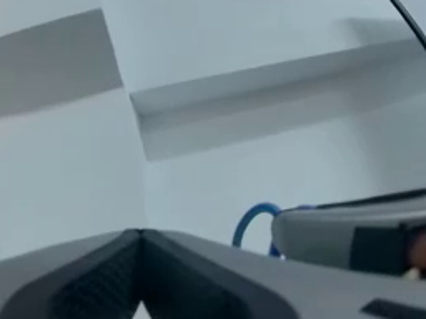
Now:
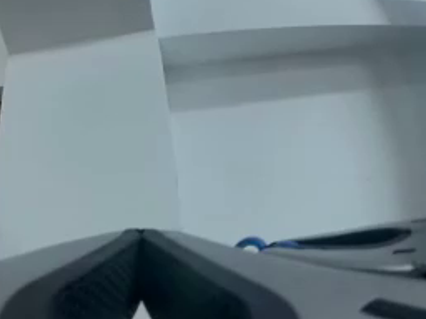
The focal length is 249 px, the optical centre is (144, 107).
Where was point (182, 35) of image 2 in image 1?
[151, 88]
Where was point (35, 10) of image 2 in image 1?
[10, 77]
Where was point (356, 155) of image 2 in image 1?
[341, 184]
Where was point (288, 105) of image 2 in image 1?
[266, 142]
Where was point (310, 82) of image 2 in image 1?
[287, 115]
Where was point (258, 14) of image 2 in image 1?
[226, 57]
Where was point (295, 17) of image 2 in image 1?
[263, 55]
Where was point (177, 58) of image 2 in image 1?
[150, 107]
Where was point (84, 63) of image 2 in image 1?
[58, 126]
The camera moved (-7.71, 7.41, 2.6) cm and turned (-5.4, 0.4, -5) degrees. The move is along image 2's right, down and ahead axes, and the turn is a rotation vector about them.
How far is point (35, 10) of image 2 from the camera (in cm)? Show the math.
Match in image 1: (10, 77)
Lens distortion: too large to triangulate
Depth by eye ~ 56.7 cm
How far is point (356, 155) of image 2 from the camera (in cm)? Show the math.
Match in image 1: (341, 184)
Lens distortion: too large to triangulate
Depth by eye ~ 60.3 cm
